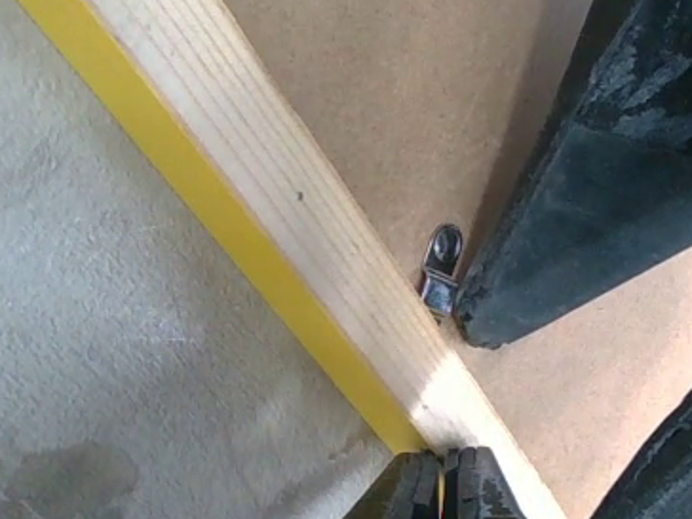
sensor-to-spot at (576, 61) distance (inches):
5
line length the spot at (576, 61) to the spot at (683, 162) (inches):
1
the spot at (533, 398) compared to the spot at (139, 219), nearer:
spot at (139, 219)
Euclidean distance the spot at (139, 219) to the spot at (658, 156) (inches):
3
